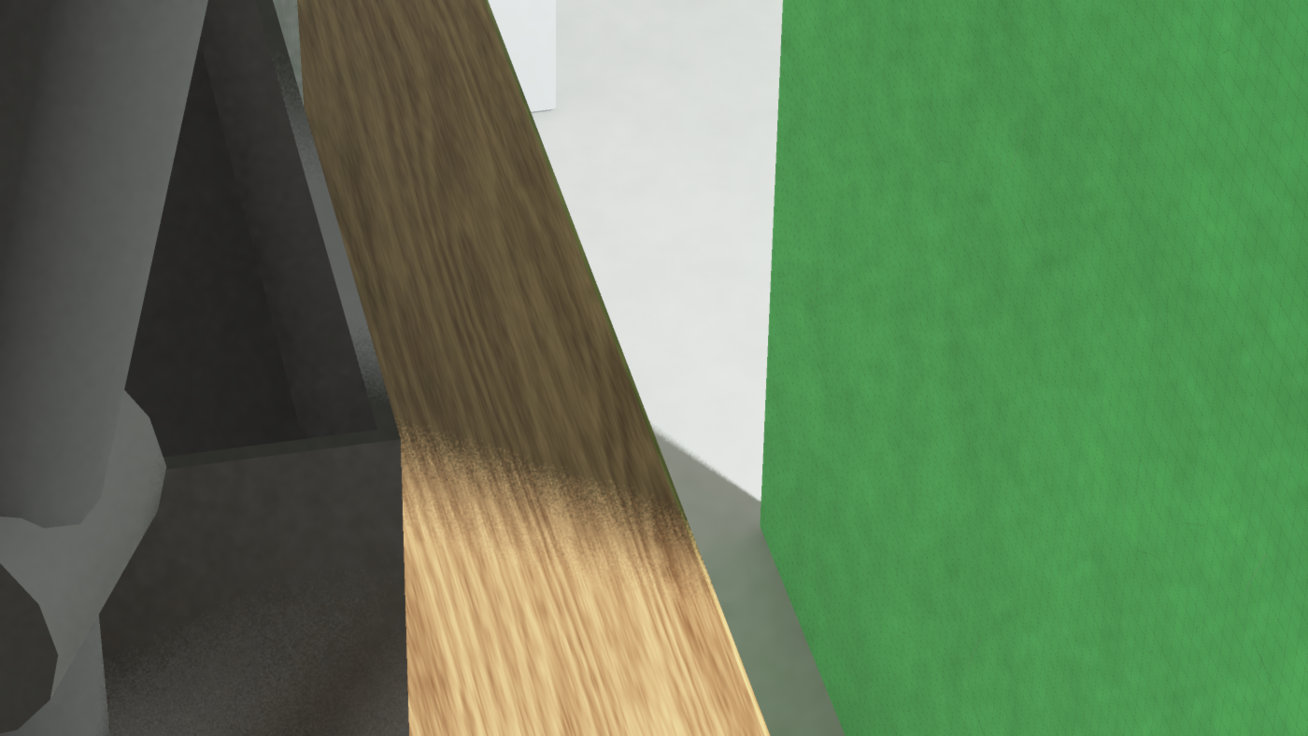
| depth to the spot at (1094, 327) (centimetres) | 170.5 |
| camera depth of the spot at (107, 620) (centimetres) | 97.0 |
| estimated depth of the spot at (106, 124) (centimetres) | 76.5 |
| the spot at (320, 176) depth (from camera) (centimetres) | 104.8 |
